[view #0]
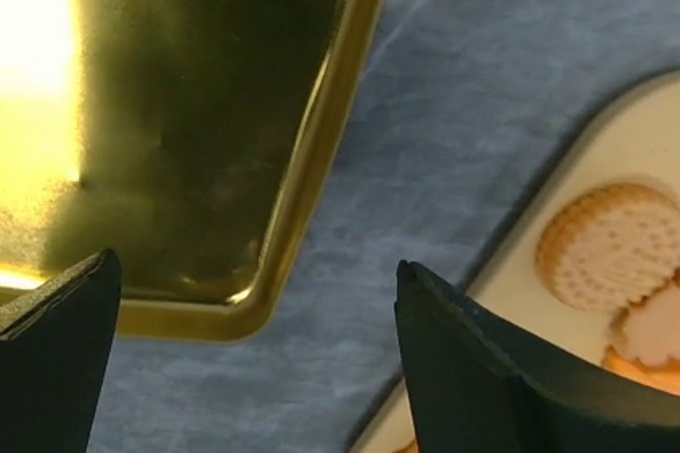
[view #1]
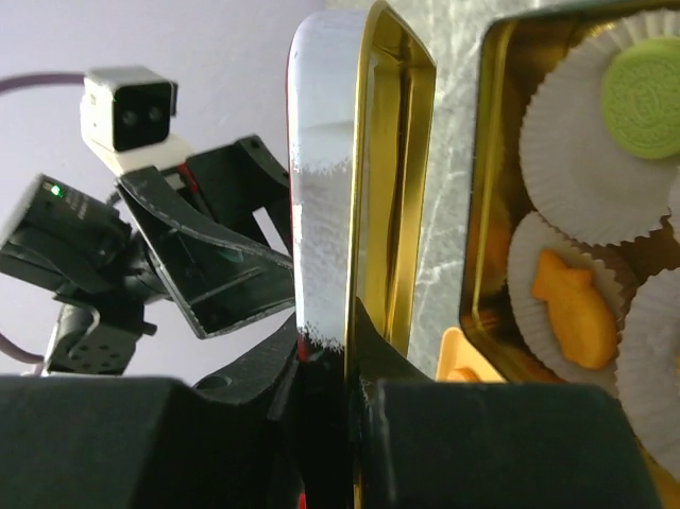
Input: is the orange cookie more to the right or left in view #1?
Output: Right.
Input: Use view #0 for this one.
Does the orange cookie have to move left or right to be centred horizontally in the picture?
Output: Left.
